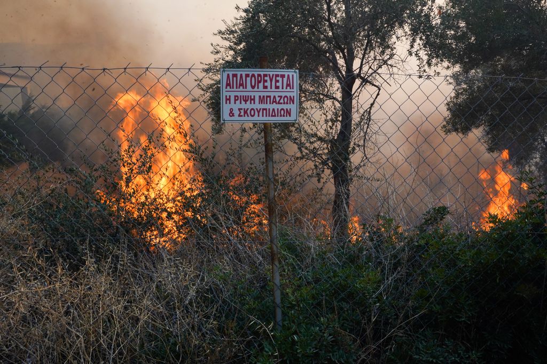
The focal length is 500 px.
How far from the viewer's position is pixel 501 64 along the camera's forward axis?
12.4m

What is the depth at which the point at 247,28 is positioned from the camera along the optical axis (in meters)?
10.2

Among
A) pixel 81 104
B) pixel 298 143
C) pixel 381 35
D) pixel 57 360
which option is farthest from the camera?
pixel 81 104

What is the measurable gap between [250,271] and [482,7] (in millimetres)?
10254

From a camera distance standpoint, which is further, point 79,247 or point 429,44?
point 429,44

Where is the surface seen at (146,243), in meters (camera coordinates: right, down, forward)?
(-1.05, 0.51, 4.16)

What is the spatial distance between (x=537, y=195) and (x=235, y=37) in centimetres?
792

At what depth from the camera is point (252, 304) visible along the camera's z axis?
10.5 feet

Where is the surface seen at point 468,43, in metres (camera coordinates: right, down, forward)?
(4.56, -3.25, 11.82)

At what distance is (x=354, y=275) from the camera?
3533 mm

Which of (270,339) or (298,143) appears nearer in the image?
(270,339)

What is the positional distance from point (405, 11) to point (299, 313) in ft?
26.9

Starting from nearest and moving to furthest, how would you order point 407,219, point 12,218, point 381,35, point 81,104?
point 12,218, point 407,219, point 381,35, point 81,104

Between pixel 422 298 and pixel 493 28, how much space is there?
1001cm

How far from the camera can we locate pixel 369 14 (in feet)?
31.9

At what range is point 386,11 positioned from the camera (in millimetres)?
9641

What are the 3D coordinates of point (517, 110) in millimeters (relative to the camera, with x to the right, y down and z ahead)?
(6218, -1832, 12859)

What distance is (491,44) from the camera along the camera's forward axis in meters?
12.0

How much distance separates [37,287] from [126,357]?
667 millimetres

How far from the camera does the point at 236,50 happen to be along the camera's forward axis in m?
10.3

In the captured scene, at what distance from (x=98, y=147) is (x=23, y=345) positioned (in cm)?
248

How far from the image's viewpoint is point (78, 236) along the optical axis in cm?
462
